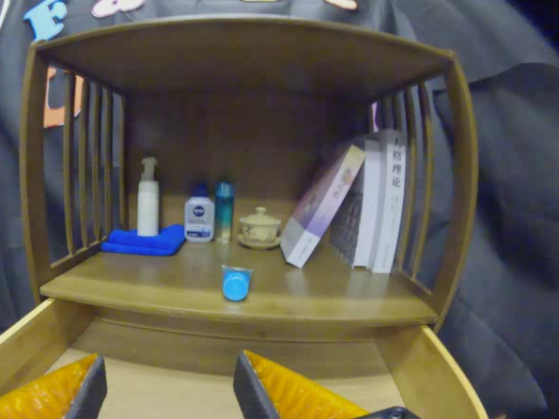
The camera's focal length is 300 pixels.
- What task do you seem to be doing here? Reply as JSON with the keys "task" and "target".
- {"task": "putting an item away in the open drawer", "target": "possibly the small blue-capped item at the shelf's front edge"}
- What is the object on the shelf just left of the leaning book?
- A small lidded cup
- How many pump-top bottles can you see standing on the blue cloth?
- There is one.
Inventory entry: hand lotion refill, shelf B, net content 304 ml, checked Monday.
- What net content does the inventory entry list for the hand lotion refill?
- The entry lists a net content of 304 ml.
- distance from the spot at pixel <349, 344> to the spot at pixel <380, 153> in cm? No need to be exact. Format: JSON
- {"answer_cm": 37}
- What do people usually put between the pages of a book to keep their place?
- A bookmark
